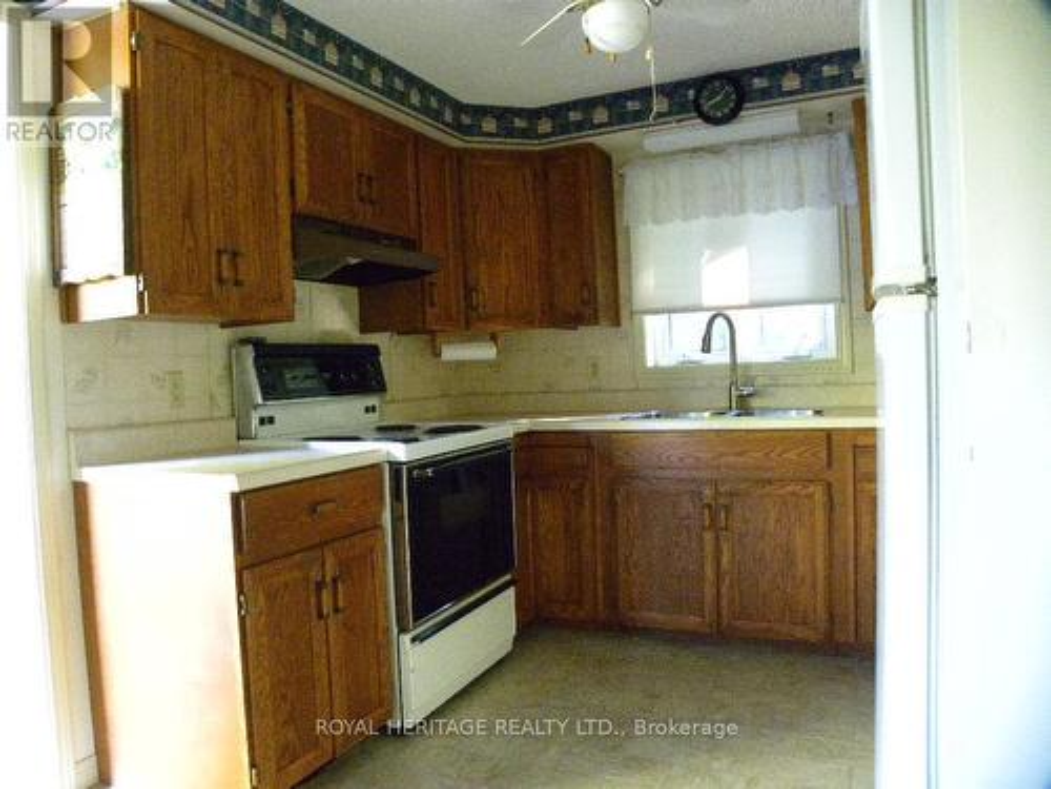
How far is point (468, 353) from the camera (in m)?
3.514
